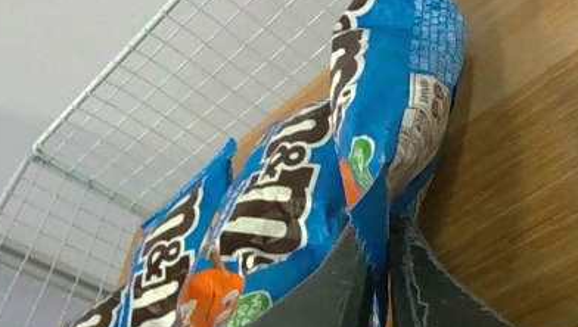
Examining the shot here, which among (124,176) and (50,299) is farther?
(50,299)

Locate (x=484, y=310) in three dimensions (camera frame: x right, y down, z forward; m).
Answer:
(0.028, 0.021, 0.087)

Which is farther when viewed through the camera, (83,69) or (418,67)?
(83,69)

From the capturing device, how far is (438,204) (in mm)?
174

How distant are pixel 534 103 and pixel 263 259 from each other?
0.09 metres

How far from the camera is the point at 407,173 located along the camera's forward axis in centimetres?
13.5

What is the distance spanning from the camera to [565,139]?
0.483ft

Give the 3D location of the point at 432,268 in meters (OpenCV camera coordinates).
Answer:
(0.025, 0.018, 0.106)

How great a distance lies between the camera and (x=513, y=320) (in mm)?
134

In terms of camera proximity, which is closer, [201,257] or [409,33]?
[409,33]

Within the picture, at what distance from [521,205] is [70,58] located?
432mm

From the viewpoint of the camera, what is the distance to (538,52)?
17.1 cm

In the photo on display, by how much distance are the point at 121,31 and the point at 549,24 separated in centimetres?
35.0

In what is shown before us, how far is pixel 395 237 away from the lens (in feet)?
0.41

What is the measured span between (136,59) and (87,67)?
2.17 inches

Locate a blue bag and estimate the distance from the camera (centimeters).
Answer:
(392, 99), 13.9 centimeters

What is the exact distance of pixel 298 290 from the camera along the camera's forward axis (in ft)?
0.33

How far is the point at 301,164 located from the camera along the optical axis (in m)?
0.20
